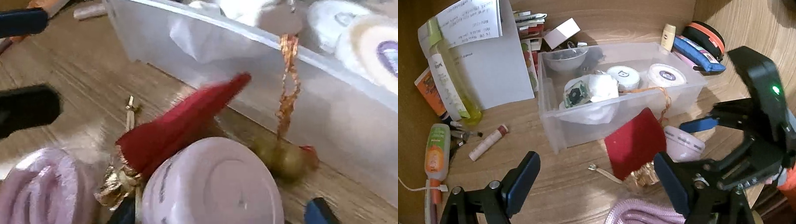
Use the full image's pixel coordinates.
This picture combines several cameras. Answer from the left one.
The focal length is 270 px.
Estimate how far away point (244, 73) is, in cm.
12.3
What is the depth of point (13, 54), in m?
0.273
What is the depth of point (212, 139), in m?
0.106
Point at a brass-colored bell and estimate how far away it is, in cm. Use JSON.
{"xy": [283, 163], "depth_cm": 14.1}
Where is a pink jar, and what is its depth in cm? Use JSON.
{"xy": [213, 211], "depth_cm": 9.1}
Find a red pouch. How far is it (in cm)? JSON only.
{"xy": [183, 123], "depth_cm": 11.4}
